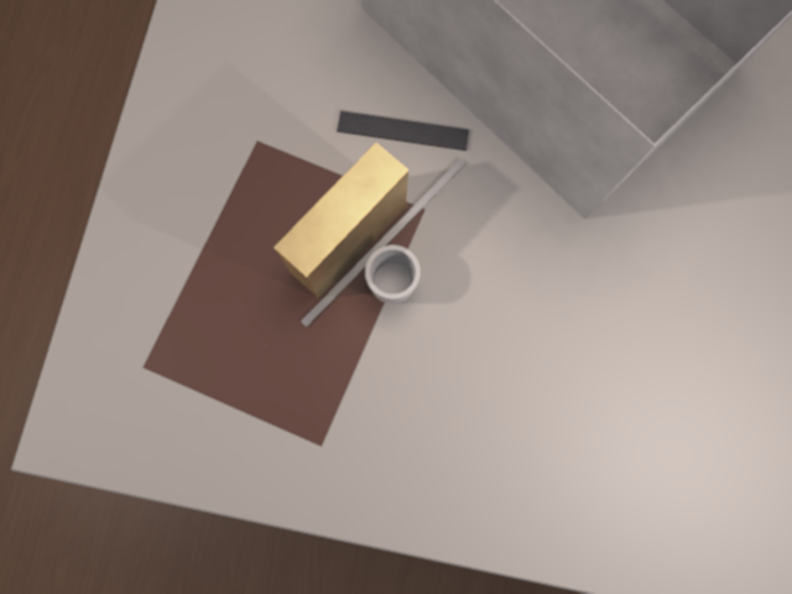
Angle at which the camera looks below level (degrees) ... 79
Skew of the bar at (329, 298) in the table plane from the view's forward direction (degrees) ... 41
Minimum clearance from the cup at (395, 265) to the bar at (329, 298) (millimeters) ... 9
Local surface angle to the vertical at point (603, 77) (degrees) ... 90
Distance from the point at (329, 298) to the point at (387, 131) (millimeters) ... 204
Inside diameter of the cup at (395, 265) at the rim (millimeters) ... 47
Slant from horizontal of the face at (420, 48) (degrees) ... 90
